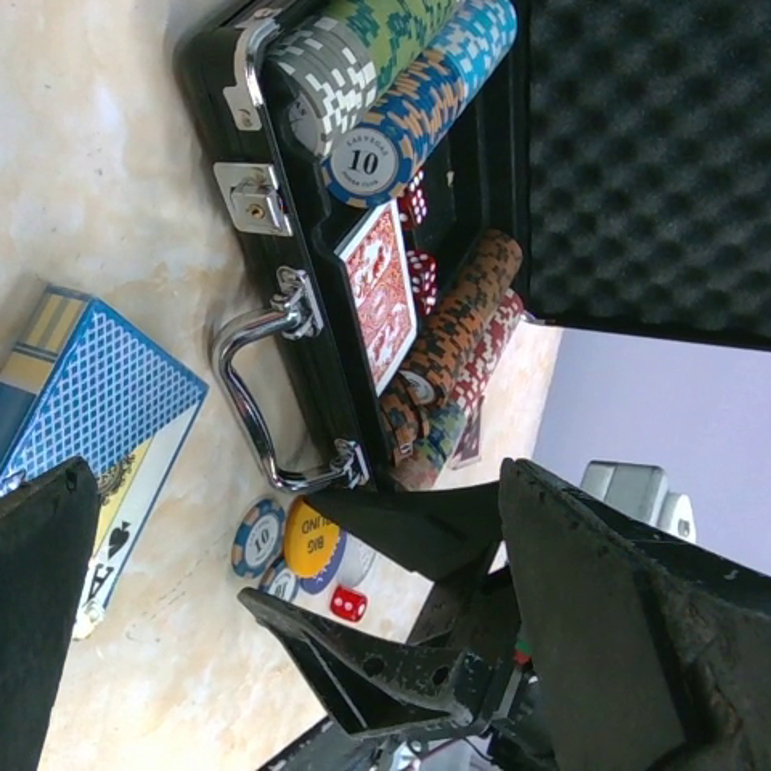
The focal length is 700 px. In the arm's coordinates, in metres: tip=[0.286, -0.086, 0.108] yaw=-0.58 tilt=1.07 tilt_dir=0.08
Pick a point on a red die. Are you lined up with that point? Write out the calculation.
Red die: pixel (349, 601)
Spot straight below the gripper: (64, 405)
Offset right in the image: about 0.213 m
Offset up in the image: about -0.195 m
Image right, in the arm's axes = (cos(yaw), sin(yaw)) = (cos(-0.58), sin(-0.58)) = (0.836, -0.548)
Image up, in the arm's axes = (-sin(yaw), cos(yaw)) = (0.548, 0.836)
Move = offset right * image right + offset up * image up = 0.213 * (0.836, -0.548) + (-0.195) * (0.548, 0.836) = (0.071, -0.280) m
New position = tip + move = (0.286, -0.086) + (0.071, -0.280) = (0.357, -0.366) m
Distance to move = sqrt(0.071^2 + (-0.280)^2) = 0.289 m
Lined up (within 0.02 m)? 0.289 >= 0.02, so no
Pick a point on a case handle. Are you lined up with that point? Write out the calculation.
Case handle: pixel (288, 320)
Spot straight below the gripper: (64, 405)
Offset right in the image: about 0.098 m
Offset up in the image: about 0.008 m
Image right, in the arm's axes = (cos(yaw), sin(yaw)) = (cos(-0.58), sin(-0.58)) = (0.836, -0.548)
Image up, in the arm's axes = (-sin(yaw), cos(yaw)) = (0.548, 0.836)
Move = offset right * image right + offset up * image up = 0.098 * (0.836, -0.548) + 0.008 * (0.548, 0.836) = (0.086, -0.047) m
New position = tip + move = (0.286, -0.086) + (0.086, -0.047) = (0.372, -0.133) m
Distance to move = sqrt(0.086^2 + (-0.047)^2) = 0.098 m
Lined up (within 0.02 m)? 0.098 >= 0.02, so no
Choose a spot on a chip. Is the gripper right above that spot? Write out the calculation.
Chip: pixel (259, 537)
Spot straight below the gripper: (64, 405)
Offset right in the image: about 0.122 m
Offset up in the image: about -0.108 m
Image right, in the arm's axes = (cos(yaw), sin(yaw)) = (cos(-0.58), sin(-0.58)) = (0.836, -0.548)
Image up, in the arm's axes = (-sin(yaw), cos(yaw)) = (0.548, 0.836)
Move = offset right * image right + offset up * image up = 0.122 * (0.836, -0.548) + (-0.108) * (0.548, 0.836) = (0.043, -0.157) m
New position = tip + move = (0.286, -0.086) + (0.043, -0.157) = (0.329, -0.243) m
Distance to move = sqrt(0.043^2 + (-0.157)^2) = 0.163 m
Lined up (within 0.02 m)? 0.163 >= 0.02, so no
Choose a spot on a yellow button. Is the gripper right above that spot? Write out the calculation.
Yellow button: pixel (312, 534)
Spot straight below the gripper: (64, 405)
Offset right in the image: about 0.168 m
Offset up in the image: about -0.127 m
Image right, in the arm's axes = (cos(yaw), sin(yaw)) = (cos(-0.58), sin(-0.58)) = (0.836, -0.548)
Image up, in the arm's axes = (-sin(yaw), cos(yaw)) = (0.548, 0.836)
Move = offset right * image right + offset up * image up = 0.168 * (0.836, -0.548) + (-0.127) * (0.548, 0.836) = (0.071, -0.198) m
New position = tip + move = (0.286, -0.086) + (0.071, -0.198) = (0.357, -0.284) m
Distance to move = sqrt(0.071^2 + (-0.198)^2) = 0.210 m
Lined up (within 0.02 m)? 0.210 >= 0.02, so no
